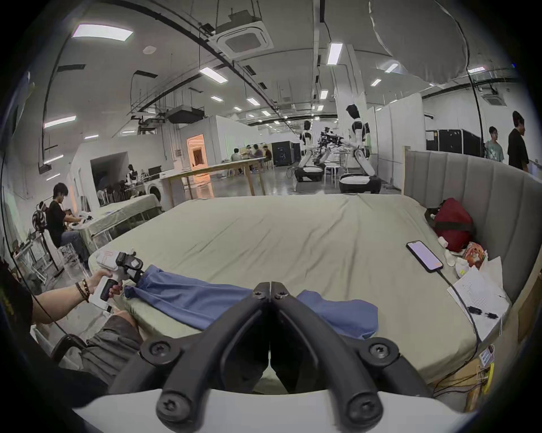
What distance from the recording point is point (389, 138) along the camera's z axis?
250.1 cm

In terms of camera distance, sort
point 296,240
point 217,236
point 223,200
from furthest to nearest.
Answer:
point 223,200, point 217,236, point 296,240

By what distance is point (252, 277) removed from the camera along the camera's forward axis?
0.43 m

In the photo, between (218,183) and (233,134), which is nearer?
(218,183)

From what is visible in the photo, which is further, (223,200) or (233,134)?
(233,134)

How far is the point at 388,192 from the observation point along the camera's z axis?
2.49 metres

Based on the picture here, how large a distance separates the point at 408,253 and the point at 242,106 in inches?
378.42

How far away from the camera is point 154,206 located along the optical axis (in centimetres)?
189.5

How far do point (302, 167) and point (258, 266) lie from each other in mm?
3718

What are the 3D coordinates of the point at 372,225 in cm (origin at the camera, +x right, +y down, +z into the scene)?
(45.3, 3.8, 62.2)

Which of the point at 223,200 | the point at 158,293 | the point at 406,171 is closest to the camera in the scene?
the point at 158,293

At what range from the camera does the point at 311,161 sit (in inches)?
160.00

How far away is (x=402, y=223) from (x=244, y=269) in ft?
2.34

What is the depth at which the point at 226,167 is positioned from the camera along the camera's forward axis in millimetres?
2071

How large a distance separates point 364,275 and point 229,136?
8.31 metres

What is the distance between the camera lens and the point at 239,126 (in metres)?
7.87

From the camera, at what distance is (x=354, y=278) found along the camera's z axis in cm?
37.4

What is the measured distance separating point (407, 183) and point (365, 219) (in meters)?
0.63

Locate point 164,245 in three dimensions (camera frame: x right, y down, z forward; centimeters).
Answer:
(-51.6, 14.0, 65.7)

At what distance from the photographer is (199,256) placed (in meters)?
0.55

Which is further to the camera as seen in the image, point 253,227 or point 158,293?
point 253,227

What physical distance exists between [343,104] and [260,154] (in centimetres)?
398.3

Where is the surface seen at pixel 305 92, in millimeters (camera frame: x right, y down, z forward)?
(1880, -6788, 6915)
